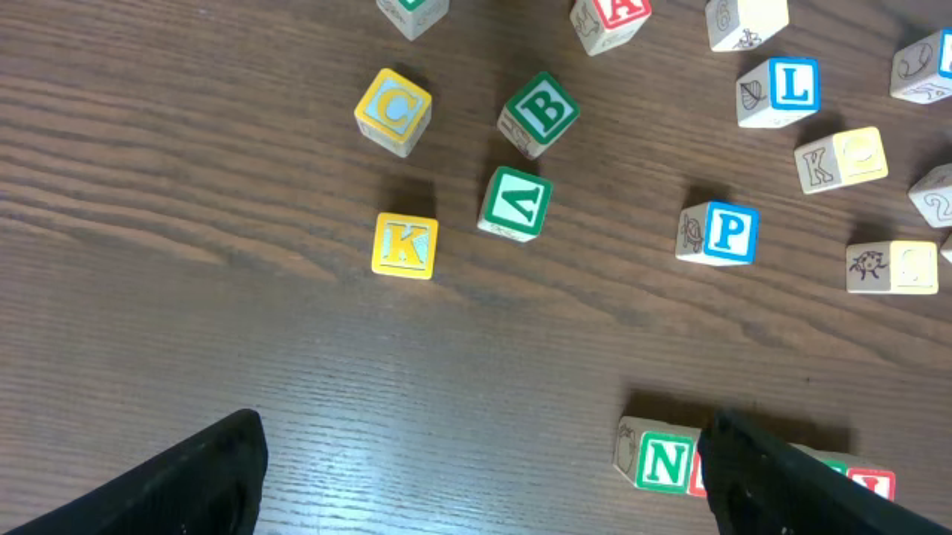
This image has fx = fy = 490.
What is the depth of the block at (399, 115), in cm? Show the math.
Real span ≈ 3.3 cm
Edges: (366, 95), (423, 130)
Span in pixels = √((423 - 366)² + (130 - 95)²) = 67 px
Depth = focal length × real span / span in pixels = 490 × 3.3 / 67 = 24.1 cm
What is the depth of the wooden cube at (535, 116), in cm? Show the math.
Real span ≈ 3.8 cm
Edges: (511, 142), (562, 90)
Span in pixels = √((562 - 511)² + (142 - 90)²) = 73 px
Depth = focal length × real span / span in pixels = 490 × 3.8 / 73 = 25.5 cm
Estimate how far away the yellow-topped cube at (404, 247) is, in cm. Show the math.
Real span ≈ 3.0 cm
Edges: (401, 275), (408, 216)
Span in pixels = √((408 - 401)² + (275 - 216)²) = 59 px
Depth = focal length × real span / span in pixels = 490 × 3.0 / 59 = 24.9 cm
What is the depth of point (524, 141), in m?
0.26
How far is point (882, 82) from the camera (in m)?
0.31
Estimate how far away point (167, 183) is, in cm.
25.7
